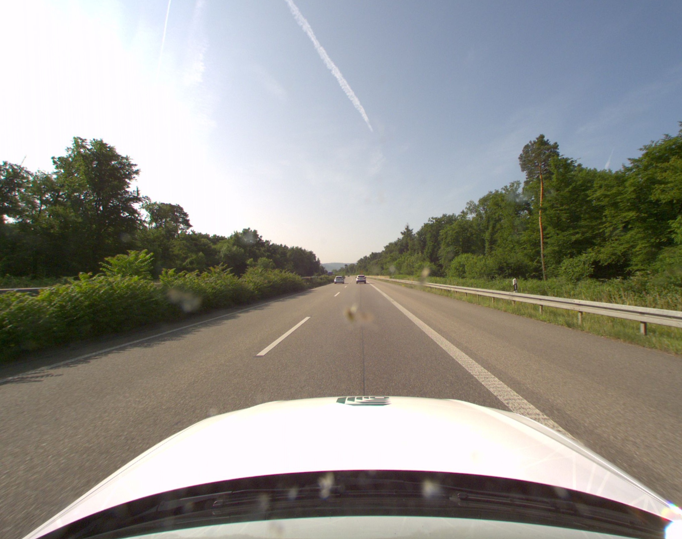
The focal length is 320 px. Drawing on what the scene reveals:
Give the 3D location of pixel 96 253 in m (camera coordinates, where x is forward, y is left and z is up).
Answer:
(46.57, 33.57, 2.19)

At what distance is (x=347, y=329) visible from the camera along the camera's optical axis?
29.7 ft

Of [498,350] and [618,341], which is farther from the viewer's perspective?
[618,341]

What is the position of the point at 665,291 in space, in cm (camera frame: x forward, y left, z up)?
(984, -1054, -71)

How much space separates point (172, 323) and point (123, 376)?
6437mm

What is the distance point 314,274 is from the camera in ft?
176

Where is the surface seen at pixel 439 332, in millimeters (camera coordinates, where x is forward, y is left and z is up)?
(8341, -2612, -1638)

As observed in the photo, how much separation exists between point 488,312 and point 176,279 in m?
11.6

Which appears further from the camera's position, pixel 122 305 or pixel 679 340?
pixel 122 305

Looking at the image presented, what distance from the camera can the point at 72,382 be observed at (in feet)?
16.5

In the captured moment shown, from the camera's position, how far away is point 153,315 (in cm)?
1030

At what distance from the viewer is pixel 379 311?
44.5ft

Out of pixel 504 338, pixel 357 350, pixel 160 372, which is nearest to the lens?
pixel 160 372

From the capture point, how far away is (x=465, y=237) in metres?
65.5

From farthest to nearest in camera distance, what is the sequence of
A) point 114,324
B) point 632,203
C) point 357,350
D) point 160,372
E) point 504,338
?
point 632,203, point 114,324, point 504,338, point 357,350, point 160,372

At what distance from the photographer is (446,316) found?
11.3m

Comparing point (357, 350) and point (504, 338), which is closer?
point (357, 350)

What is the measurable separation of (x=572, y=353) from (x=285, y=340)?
6.07 m

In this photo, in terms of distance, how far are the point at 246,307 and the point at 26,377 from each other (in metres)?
11.2

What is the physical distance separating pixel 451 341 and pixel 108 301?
8.48 meters

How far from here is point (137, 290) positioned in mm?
9824

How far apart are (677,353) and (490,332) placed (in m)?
3.42

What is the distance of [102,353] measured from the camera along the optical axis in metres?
6.84
